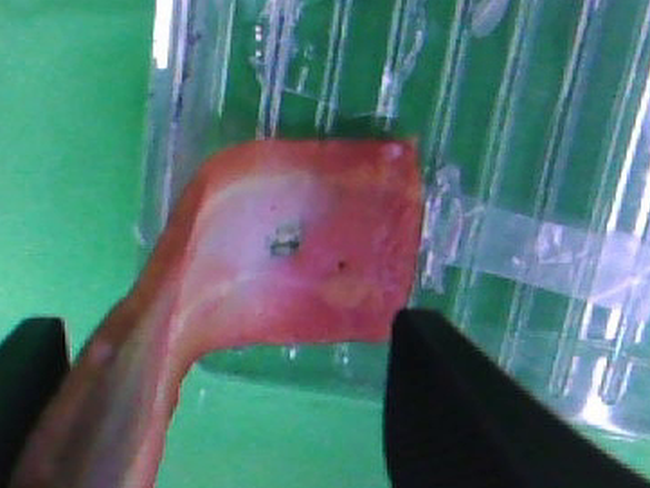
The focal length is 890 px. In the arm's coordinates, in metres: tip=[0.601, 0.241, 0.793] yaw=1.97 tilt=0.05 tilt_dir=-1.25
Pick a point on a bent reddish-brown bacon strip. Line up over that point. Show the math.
Bent reddish-brown bacon strip: pixel (281, 258)
Going straight down, the gripper lands at: (232, 221)
Gap right in the picture ~ 0.010 m
Gap up in the picture ~ -0.010 m
Picture right, in the arm's axes = (cos(yaw), sin(yaw)) = (cos(1.97), sin(1.97)) = (-0.389, 0.921)
Picture up, in the arm's axes = (-sin(yaw), cos(yaw)) = (-0.921, -0.389)
Move = gap right * picture right + gap up * picture up = 0.010 * (-0.389, 0.921) + (-0.010) * (-0.921, -0.389) = (0.005, 0.013) m
New position = tip + move = (0.601, 0.241) + (0.005, 0.013) = (0.606, 0.254) m
Length of the move = sqrt(0.005**2 + 0.013**2) = 0.014 m
Lined up to begin with (within 0.02 m)? 0.014 < 0.02, so yes
